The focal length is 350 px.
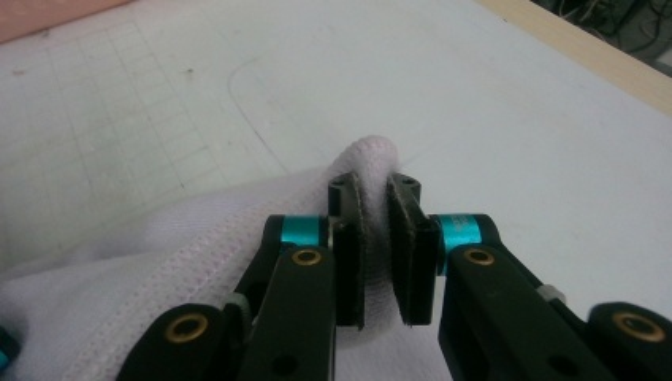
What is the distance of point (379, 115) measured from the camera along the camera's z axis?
0.766 ft

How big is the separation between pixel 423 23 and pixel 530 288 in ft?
0.920

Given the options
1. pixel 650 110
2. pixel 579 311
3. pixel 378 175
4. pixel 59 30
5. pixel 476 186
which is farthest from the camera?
pixel 59 30

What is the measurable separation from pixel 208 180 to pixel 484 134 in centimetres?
17.6

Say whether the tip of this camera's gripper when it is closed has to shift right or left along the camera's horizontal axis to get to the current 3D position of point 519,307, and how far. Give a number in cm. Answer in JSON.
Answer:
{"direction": "right", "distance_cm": 2.1}

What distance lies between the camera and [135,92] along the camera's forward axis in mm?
254

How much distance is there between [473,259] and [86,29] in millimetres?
373

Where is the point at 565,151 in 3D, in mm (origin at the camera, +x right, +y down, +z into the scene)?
(142, -24, 213)

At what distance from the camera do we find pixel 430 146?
217 mm

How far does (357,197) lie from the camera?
8.8 cm

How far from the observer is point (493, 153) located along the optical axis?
0.700 feet

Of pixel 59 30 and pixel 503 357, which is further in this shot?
pixel 59 30

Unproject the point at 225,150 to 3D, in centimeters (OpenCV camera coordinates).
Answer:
(-7.1, -2.6, 22.2)

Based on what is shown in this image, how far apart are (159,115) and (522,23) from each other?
0.299 meters

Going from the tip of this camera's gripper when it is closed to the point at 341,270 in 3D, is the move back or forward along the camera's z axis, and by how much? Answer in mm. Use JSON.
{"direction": "back", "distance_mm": 35}

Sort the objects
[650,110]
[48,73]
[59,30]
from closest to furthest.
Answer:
[650,110] → [48,73] → [59,30]

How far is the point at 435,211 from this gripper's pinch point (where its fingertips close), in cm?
9.3

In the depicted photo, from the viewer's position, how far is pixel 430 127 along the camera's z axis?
8.90 inches

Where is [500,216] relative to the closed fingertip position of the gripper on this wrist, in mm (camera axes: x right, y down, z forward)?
(82, 8, 77)

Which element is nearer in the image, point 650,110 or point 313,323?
point 313,323

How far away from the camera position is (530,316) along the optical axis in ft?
0.179

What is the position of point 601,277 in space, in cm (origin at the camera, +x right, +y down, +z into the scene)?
(13.2, 4.3, 17.0)

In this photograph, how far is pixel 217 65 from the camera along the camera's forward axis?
0.268 metres

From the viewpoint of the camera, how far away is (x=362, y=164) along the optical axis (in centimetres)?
9.9

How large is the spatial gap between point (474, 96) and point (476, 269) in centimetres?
20.5

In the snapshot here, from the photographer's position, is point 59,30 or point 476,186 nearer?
point 476,186

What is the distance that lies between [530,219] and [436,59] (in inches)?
5.57
